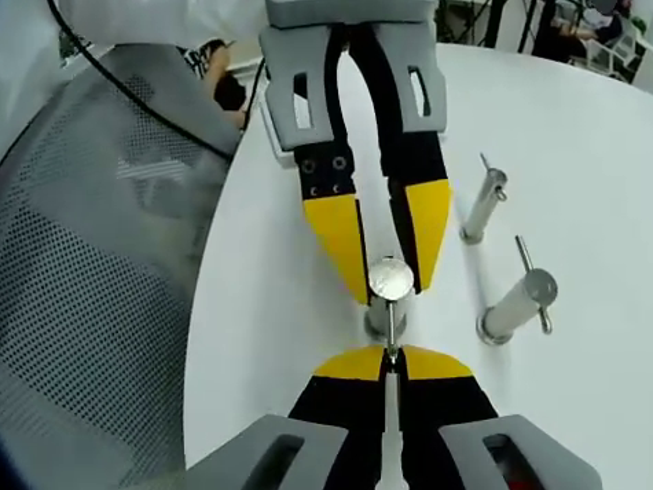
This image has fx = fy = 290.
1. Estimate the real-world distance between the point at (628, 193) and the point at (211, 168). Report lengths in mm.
462 millimetres
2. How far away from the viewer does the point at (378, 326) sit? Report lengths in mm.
160 millimetres
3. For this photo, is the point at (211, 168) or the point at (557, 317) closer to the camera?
the point at (557, 317)
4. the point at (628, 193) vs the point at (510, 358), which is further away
the point at (628, 193)
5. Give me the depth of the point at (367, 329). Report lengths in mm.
172 millimetres
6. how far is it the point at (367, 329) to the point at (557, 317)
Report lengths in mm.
132 millimetres
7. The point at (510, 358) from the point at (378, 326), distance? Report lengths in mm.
86 millimetres
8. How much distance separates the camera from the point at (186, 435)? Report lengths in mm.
144 millimetres
